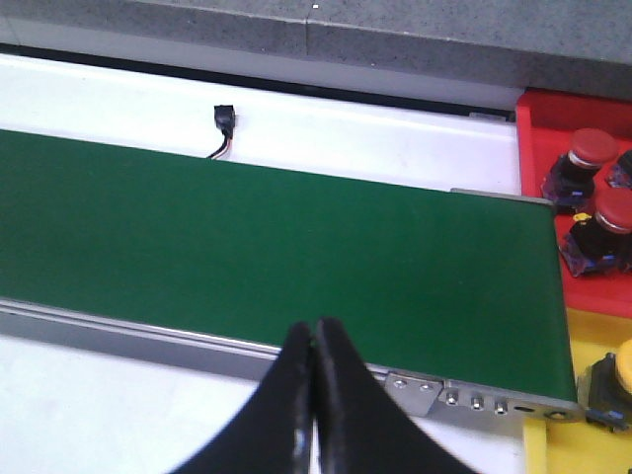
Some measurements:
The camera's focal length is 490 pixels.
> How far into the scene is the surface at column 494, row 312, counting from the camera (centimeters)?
31.5 cm
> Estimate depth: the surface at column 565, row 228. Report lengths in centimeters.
43.4 cm
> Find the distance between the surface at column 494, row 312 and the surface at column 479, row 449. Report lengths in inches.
3.7 in
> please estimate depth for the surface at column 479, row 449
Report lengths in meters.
0.329 m
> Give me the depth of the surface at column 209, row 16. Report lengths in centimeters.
48.4 cm
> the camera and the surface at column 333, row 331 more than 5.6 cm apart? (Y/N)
Y
